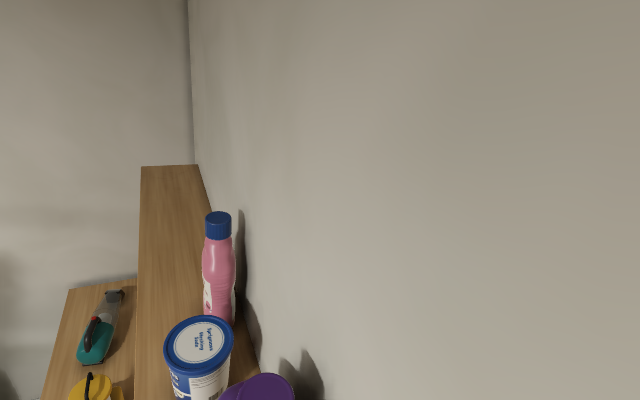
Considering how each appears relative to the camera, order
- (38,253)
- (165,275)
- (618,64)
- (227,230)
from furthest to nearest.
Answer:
(38,253) → (165,275) → (227,230) → (618,64)

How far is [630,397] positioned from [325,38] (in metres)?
0.29

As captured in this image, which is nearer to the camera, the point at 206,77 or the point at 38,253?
the point at 206,77

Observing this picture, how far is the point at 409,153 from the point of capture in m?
0.20

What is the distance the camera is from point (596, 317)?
0.389 ft

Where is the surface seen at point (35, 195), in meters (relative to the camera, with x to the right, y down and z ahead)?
(-1.163, -0.018, 1.325)

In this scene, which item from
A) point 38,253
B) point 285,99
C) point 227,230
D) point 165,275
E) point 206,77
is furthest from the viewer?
point 38,253

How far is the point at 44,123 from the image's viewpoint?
1.22 meters

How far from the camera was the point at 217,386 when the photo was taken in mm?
546

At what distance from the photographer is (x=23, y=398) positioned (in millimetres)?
1781

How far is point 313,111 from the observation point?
0.32 meters

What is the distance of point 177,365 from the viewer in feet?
1.63

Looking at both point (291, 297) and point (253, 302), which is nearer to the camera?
point (291, 297)

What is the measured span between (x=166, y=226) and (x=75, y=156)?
0.66 meters

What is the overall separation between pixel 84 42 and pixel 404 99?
54.97 inches

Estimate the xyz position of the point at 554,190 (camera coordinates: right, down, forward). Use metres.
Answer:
(0.092, -0.004, 0.128)

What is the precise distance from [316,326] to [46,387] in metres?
1.37

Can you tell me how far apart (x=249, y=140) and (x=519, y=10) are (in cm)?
47.2

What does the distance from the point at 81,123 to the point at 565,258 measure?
1.57m

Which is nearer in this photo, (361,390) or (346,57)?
(346,57)

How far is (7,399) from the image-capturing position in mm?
1742

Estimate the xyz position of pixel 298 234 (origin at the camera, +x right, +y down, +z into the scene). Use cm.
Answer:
(-2.6, 4.1, 38.6)

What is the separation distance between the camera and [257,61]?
474 millimetres
